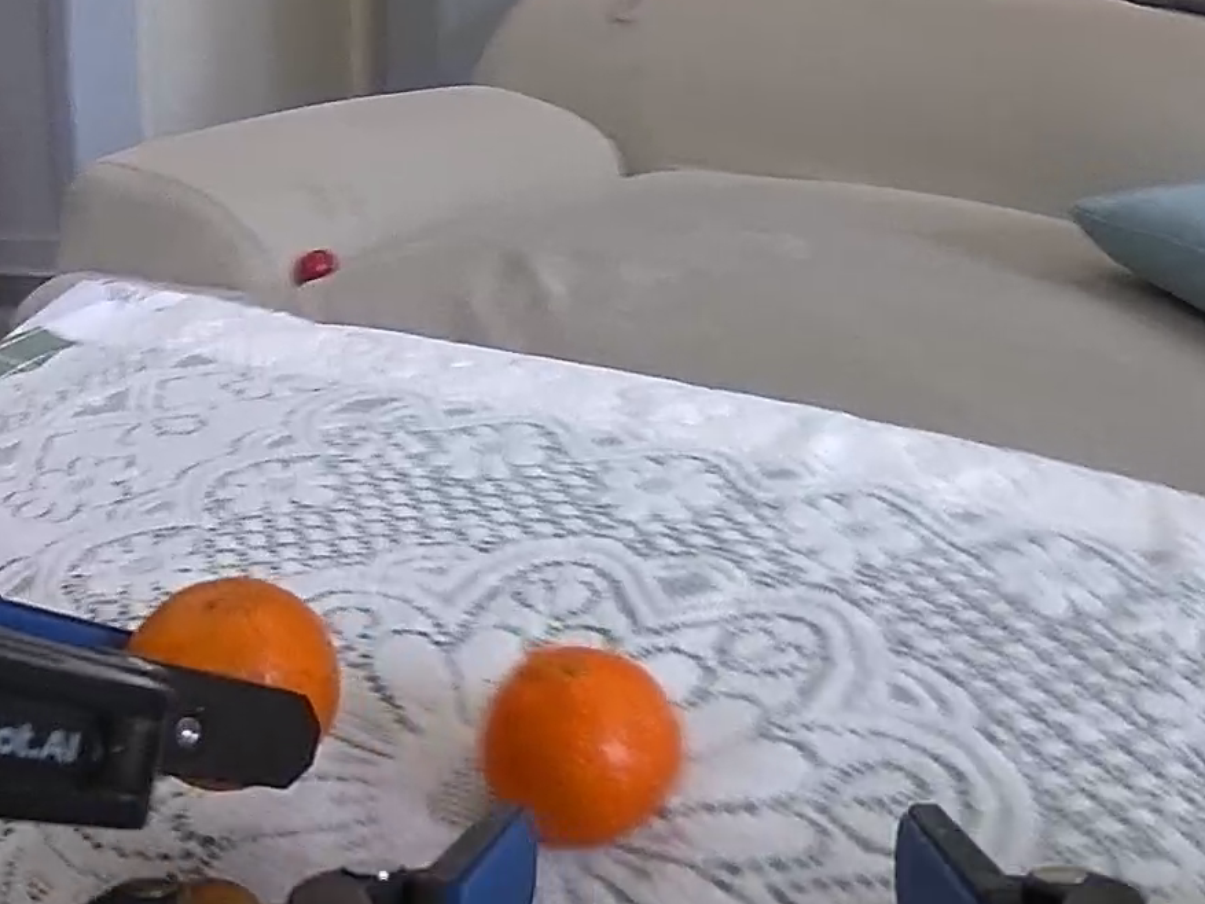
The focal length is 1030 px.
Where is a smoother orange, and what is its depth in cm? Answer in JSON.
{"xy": [576, 737], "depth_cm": 21.4}
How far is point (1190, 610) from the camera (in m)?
0.331
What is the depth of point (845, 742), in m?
0.266
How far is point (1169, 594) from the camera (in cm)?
34.0
